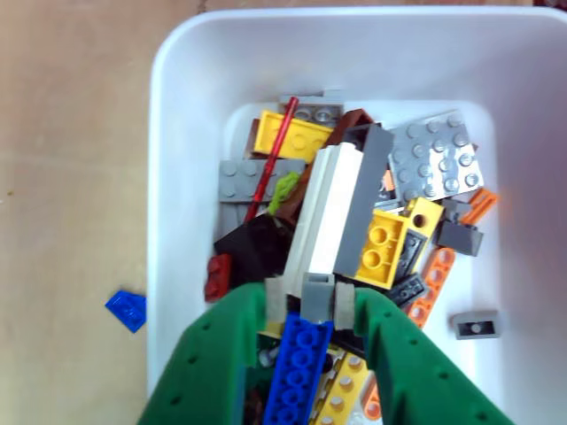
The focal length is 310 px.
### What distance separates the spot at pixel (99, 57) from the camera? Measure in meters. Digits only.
0.220

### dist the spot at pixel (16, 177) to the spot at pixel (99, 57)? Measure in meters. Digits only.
0.105

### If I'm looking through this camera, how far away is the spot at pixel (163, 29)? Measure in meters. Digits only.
0.216

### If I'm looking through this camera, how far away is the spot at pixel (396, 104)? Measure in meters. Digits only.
0.199

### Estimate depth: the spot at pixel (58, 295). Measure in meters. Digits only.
0.213

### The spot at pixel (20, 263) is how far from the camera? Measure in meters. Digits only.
0.215

